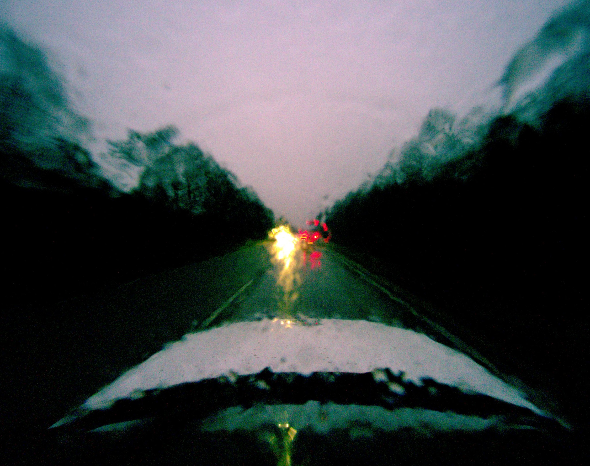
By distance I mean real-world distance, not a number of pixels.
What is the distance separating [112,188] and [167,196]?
4249 millimetres

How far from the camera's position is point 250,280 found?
7480 millimetres

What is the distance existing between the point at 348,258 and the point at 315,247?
377 inches

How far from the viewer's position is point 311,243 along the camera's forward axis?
22789 millimetres

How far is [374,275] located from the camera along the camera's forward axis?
8.30m

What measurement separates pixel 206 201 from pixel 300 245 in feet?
34.8

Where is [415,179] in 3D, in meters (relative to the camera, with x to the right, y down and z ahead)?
(11.21, -4.89, 21.32)

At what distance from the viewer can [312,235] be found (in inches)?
906

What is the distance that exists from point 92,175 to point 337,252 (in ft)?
53.3

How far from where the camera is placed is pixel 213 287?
662cm

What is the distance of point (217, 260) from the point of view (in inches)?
502

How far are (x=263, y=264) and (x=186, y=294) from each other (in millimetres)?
5468

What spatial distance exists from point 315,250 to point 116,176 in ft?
53.9

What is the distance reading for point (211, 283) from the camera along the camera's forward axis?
7.11m

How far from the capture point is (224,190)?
3270 cm

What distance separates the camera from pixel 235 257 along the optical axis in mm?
14544

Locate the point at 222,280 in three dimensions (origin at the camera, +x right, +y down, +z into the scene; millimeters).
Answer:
(-2347, 1518, 7610)

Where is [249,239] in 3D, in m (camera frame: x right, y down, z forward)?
(-7.72, 1.15, 39.25)
